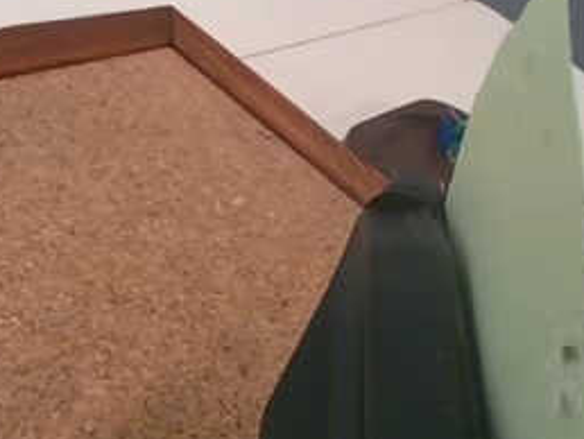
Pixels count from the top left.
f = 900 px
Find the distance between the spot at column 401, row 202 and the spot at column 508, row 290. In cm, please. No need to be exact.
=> approx 2cm
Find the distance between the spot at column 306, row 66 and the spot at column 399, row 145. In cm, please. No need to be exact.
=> approx 7cm
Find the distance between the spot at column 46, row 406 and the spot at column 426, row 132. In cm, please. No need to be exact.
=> approx 20cm
